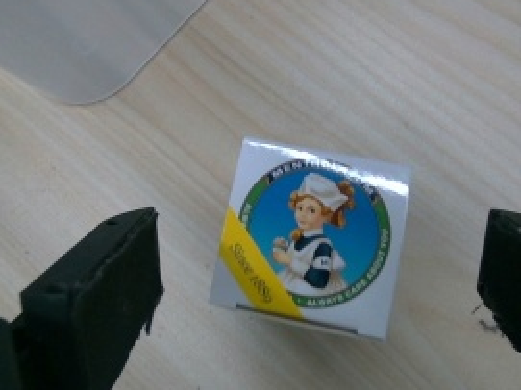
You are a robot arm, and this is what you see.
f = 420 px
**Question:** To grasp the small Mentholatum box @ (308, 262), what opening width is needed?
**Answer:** 5.3 cm, roughly.

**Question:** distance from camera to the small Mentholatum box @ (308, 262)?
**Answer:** Somewhere near 12.5 cm.

